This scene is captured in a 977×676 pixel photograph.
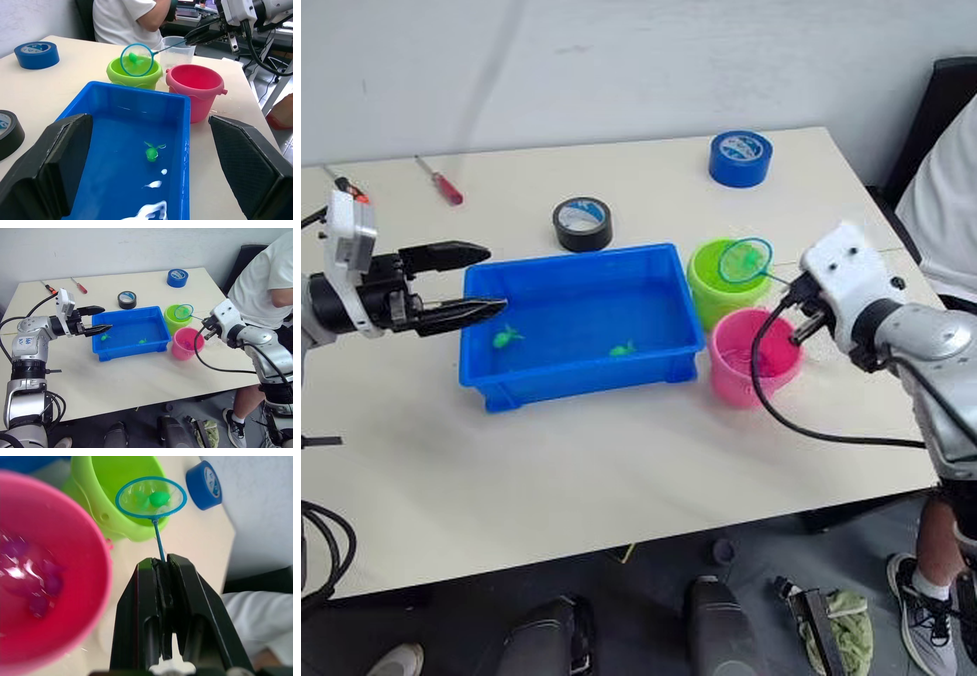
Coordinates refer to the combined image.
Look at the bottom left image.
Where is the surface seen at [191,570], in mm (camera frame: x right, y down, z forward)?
(17, 2, 70)

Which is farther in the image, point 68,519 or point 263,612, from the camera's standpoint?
point 263,612

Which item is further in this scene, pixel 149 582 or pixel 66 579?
pixel 66 579

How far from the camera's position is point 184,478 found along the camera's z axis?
0.476m

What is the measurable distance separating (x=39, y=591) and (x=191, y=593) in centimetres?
15.9

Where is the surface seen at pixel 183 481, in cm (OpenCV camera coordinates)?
(9.8, -21.9, 47.0)

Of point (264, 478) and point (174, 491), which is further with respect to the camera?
point (264, 478)

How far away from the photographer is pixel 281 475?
1.766 ft

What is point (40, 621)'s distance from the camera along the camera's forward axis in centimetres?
16.0

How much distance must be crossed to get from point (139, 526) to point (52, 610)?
0.114 m

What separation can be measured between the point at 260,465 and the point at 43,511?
64.4cm

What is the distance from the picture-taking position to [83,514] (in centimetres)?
14.0

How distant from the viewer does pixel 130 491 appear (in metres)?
0.182

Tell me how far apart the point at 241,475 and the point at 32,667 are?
0.698 meters

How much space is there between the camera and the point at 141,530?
168 mm

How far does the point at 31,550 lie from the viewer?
168mm

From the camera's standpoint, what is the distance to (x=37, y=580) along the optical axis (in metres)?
0.169
